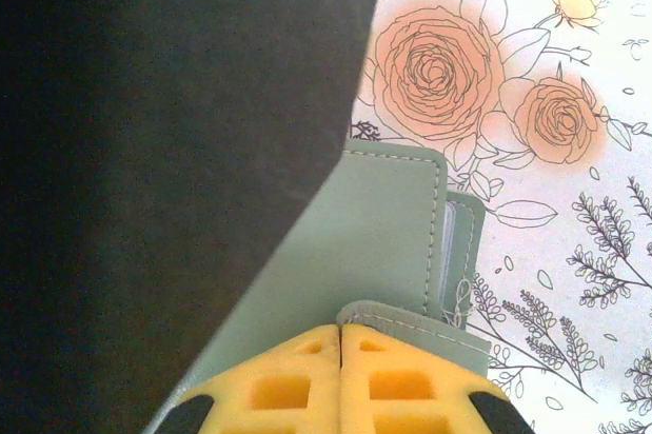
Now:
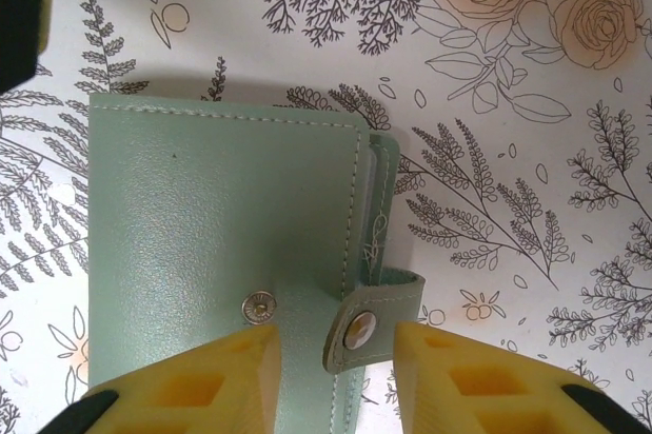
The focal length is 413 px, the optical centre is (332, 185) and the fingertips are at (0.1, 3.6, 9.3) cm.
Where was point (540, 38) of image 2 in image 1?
[507, 145]
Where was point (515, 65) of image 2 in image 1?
[489, 177]
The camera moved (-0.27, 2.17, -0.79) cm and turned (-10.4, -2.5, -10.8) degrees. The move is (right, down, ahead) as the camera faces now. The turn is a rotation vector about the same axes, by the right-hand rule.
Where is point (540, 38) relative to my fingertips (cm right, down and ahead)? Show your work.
In image 1: (507, 145)
Lens distortion: small
Corrected for the turn = (507, 145) rotated by (10.4, 2.5, 10.8) degrees = (546, 103)
Disparity in y = 103 − 38 = 65 px
Pixels from centre = 103 − 185 = -82 px
Depth = (focal length × move down − pixels from centre × move ahead) / disparity = (413 × 2.17 − (-82) × (-0.79)) / 65 = (896.21 − 64.78) / 65 = 831.43 / 65 = 12.8 cm
Right of the camera = (x − centre x) × depth / focal length = (540 − 332) × 12.8 / 413 = 6.4 cm
Down from the camera = (y − centre y) × depth / focal length = (38 − 185) × 12.8 / 413 = -4.6 cm
Offset = (right, down, depth) − fingertips = (6.4, -4.6, 12.8) − (0.1, 3.6, 9.3) = (6.3, -8.2, 3.5) cm
Is that point where the fingertips would close? no
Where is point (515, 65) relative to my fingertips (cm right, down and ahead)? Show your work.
In image 1: (489, 177)
Lens distortion: small
Corrected for the turn = (489, 177) rotated by (10.4, 2.5, 10.8) degrees = (518, 133)
Disparity in y = 133 − 65 = 68 px
Pixels from centre = 133 − 185 = -52 px
Depth = (focal length × move down − pixels from centre × move ahead) / disparity = (413 × 2.17 − (-52) × (-0.79)) / 68 = (896.21 − 41.08) / 68 = 855.13 / 68 = 12.6 cm
Right of the camera = (x − centre x) × depth / focal length = (515 − 332) × 12.6 / 413 = 5.6 cm
Down from the camera = (y − centre y) × depth / focal length = (65 − 185) × 12.6 / 413 = -3.7 cm
Offset = (right, down, depth) − fingertips = (5.6, -3.7, 12.6) − (0.1, 3.6, 9.3) = (5.5, -7.3, 3.3) cm
Is that point where the fingertips would close? no
